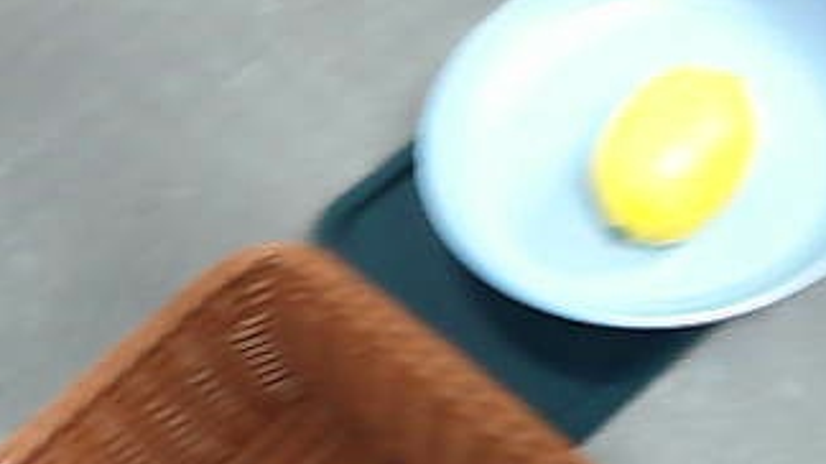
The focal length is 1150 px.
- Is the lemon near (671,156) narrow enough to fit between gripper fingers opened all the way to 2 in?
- nope
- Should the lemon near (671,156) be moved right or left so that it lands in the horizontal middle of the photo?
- left
